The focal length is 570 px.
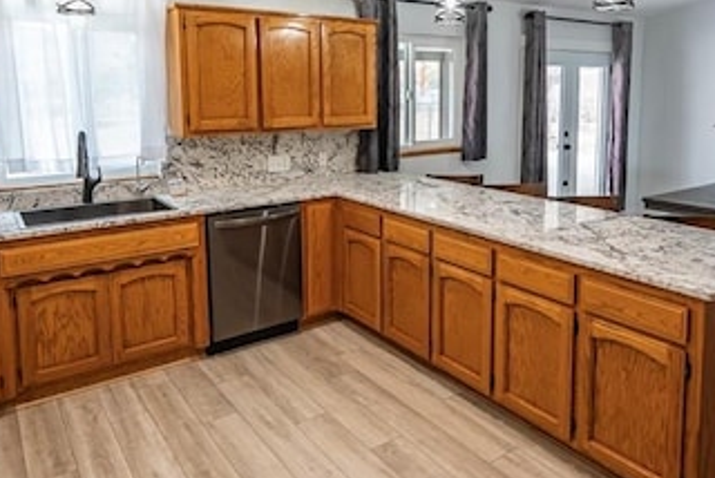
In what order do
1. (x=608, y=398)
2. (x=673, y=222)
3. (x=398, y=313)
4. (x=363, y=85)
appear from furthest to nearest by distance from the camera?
(x=363, y=85) → (x=398, y=313) → (x=673, y=222) → (x=608, y=398)

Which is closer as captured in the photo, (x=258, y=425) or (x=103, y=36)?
(x=258, y=425)

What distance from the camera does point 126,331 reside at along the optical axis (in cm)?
318

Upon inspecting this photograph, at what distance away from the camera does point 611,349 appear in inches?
84.6

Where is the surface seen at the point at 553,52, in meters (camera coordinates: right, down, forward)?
(2.12, -2.03, 5.72)

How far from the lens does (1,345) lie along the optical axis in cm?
286

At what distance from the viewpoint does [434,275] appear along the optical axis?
2982mm

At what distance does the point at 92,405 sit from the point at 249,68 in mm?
2031

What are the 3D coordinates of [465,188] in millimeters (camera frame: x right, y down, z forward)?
(728, -354, 3680)

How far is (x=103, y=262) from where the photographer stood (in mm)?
3030

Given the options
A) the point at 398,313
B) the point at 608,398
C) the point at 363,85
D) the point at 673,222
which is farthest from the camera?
the point at 363,85

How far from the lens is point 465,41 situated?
16.0ft

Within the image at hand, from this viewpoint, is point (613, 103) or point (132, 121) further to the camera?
point (613, 103)

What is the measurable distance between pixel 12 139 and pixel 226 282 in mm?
1425

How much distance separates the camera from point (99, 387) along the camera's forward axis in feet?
10.5

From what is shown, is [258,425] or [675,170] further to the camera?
[675,170]

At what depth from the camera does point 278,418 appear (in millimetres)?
2853

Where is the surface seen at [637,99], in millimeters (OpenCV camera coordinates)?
(3505, -1755, 6616)

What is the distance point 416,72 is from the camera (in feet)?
15.6

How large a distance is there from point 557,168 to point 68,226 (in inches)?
199

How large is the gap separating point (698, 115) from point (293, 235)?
5.09m

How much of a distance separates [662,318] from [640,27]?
18.9 feet

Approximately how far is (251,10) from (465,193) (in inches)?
70.2
